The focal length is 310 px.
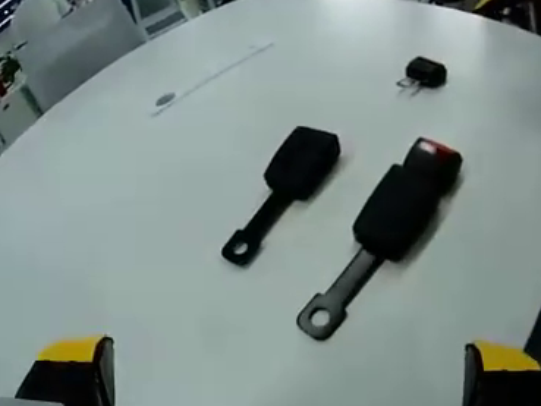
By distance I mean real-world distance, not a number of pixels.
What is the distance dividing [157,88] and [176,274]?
1.409 ft

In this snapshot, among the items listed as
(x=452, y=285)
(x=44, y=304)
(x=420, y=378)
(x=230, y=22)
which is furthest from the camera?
(x=230, y=22)

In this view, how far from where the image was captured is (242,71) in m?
0.499

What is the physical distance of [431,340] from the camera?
0.177 meters

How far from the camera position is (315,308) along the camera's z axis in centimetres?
21.3

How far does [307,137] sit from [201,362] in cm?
22.2

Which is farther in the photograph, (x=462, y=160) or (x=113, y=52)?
(x=113, y=52)

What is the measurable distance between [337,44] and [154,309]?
0.497 metres

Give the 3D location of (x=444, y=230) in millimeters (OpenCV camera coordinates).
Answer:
(143, 24, 226)

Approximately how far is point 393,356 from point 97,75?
3.298ft

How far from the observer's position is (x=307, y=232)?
0.858 ft

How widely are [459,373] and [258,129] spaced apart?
327 millimetres

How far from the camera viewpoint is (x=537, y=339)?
146mm

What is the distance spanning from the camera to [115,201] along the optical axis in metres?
0.357

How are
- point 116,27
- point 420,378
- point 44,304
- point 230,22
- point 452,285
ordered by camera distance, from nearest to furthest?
point 420,378, point 452,285, point 44,304, point 230,22, point 116,27

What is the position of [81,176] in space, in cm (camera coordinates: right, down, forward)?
(-29.7, -3.9, 42.2)

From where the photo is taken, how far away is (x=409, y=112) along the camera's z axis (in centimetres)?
33.0

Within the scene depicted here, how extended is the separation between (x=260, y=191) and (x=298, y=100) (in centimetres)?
16.0

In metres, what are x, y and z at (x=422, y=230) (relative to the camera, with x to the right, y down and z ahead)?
(0.124, 0.023, 0.232)

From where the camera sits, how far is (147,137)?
0.435 m

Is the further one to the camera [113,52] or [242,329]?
[113,52]

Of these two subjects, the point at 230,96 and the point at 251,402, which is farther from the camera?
the point at 230,96

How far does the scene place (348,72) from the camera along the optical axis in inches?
16.40
